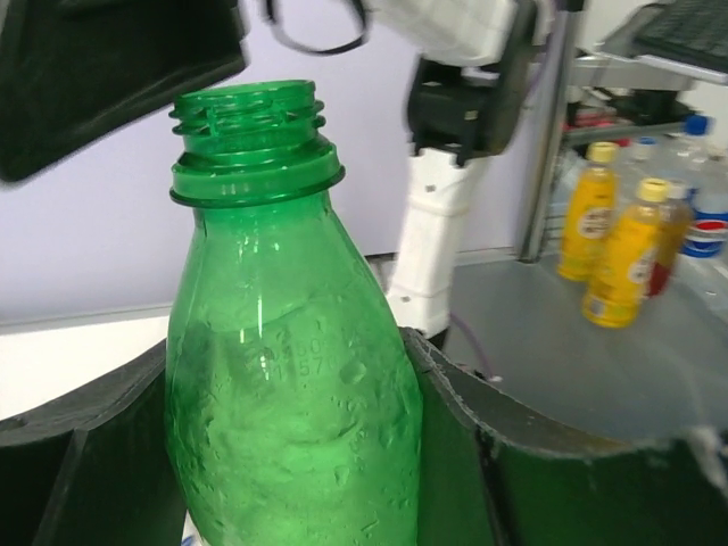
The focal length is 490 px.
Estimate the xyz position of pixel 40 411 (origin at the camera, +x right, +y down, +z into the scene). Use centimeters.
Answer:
(-5.4, 2.3, 7.7)

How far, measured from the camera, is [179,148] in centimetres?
71.4

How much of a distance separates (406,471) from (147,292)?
33.54 inches

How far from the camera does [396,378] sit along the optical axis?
102mm

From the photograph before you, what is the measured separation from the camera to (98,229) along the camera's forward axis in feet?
2.52

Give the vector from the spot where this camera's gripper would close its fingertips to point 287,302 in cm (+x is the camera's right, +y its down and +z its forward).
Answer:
(0.5, -1.4, -6.1)

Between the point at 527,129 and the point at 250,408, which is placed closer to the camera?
the point at 250,408

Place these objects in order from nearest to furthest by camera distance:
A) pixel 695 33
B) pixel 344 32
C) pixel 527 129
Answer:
pixel 695 33, pixel 344 32, pixel 527 129

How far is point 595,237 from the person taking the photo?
74.6 cm

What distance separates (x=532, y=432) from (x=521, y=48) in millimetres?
410

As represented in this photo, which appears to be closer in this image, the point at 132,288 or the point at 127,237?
the point at 127,237

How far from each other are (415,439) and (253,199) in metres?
0.06

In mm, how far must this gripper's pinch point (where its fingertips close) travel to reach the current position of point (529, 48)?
376

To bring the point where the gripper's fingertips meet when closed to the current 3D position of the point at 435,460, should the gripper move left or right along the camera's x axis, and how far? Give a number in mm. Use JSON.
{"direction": "right", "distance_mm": 33}

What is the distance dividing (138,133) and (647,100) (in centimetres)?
118.3

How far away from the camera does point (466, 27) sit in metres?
0.37

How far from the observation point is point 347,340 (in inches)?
3.64

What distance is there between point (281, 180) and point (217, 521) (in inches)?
2.70

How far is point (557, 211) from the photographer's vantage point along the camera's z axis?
86.3cm

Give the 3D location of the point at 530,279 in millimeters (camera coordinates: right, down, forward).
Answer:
(269, 11, 828)

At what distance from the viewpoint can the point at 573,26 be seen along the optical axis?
0.65 m

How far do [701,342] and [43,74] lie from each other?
828 mm

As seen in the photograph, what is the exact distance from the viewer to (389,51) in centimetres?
67.8

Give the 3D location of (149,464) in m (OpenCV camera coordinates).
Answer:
(-0.043, 0.038, 0.094)

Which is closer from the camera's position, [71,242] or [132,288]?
[71,242]

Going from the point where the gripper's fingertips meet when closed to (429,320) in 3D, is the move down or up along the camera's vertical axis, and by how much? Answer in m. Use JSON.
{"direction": "down", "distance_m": 0.031}

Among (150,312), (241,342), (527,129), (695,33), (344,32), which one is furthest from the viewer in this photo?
(150,312)
